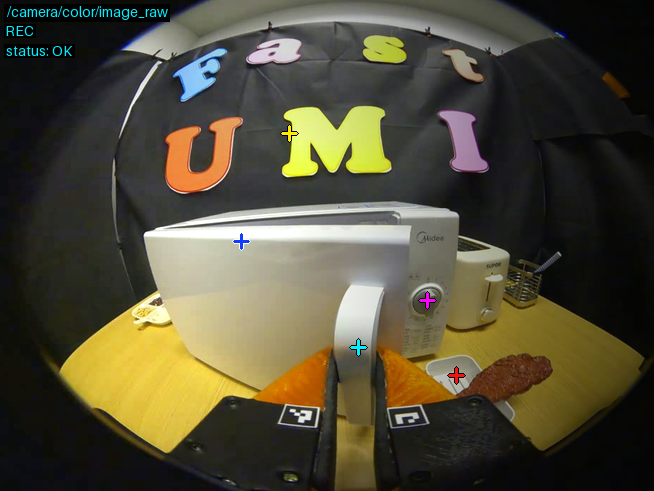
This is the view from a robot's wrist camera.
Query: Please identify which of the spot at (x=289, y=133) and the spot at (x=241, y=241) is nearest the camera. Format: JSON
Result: {"answer": "spot at (x=241, y=241)"}
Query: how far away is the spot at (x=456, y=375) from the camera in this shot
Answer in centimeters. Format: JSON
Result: {"answer_cm": 22.1}
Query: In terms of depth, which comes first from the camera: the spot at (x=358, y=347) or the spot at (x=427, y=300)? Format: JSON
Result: {"answer": "spot at (x=358, y=347)"}
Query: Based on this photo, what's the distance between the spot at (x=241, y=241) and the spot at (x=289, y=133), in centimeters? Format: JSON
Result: {"answer_cm": 63.4}
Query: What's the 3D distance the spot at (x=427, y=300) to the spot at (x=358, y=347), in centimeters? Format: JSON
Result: {"answer_cm": 16.2}
